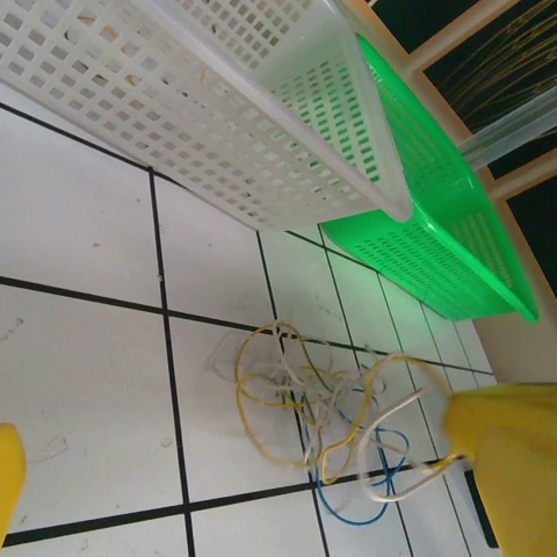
1. lateral/vertical alignment correction for the white basket at x=222, y=116
In meters, please. Roughly is fine. Answer in a sentence.
Before approaching the white basket at x=222, y=116, the arm must first move 0.01 m to the left and 0.04 m up.
2. How much farther forward along the gripper's axis is the white basket at x=222, y=116 than the fingertips (meters)? Roughly is fine. Answer in a sentence.
For the fingertips to be even with the white basket at x=222, y=116, the arm must advance 0.18 m.
